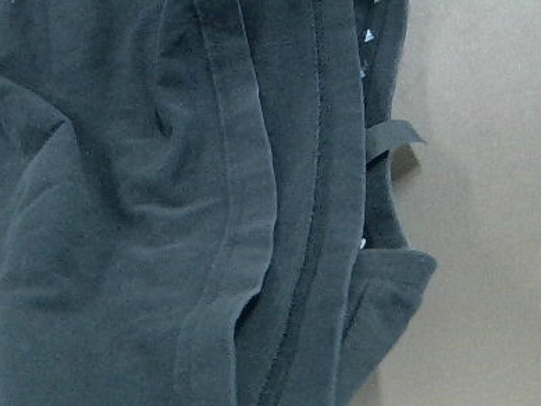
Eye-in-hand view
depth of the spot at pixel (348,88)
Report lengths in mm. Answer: The depth is 292 mm.
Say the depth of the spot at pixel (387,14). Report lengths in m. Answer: 0.315 m from the camera.
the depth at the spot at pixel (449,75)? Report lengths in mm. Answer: Roughly 319 mm.
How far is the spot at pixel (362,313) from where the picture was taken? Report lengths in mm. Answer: About 260 mm from the camera.
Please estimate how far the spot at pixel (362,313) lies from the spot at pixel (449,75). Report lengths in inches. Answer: The distance is about 5.2 in.
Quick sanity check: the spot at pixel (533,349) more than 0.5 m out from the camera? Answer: no
